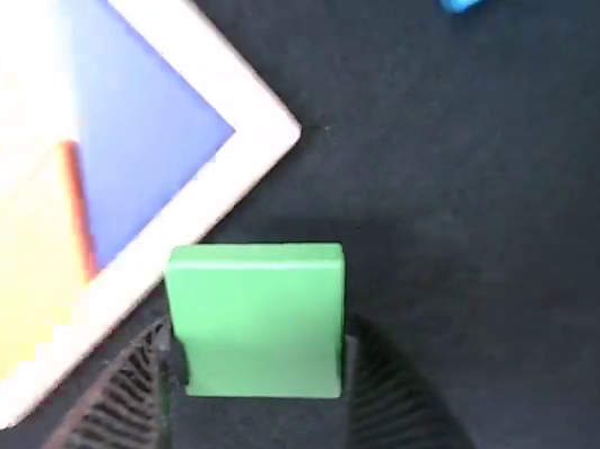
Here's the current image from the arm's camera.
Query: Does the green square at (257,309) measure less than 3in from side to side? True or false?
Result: true
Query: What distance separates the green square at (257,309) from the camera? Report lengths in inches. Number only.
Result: 4.4
